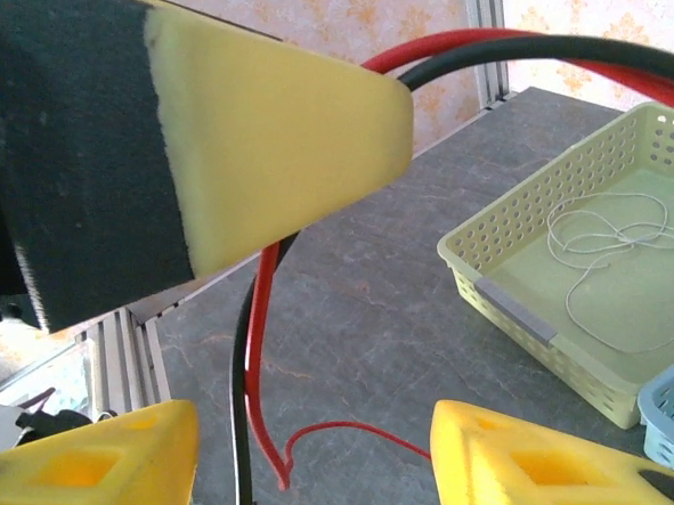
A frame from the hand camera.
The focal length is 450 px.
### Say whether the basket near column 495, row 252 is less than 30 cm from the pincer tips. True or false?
False

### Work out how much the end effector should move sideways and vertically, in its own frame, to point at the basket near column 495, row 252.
19.4 cm to the right, 13.4 cm down

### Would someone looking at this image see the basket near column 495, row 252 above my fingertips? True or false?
True

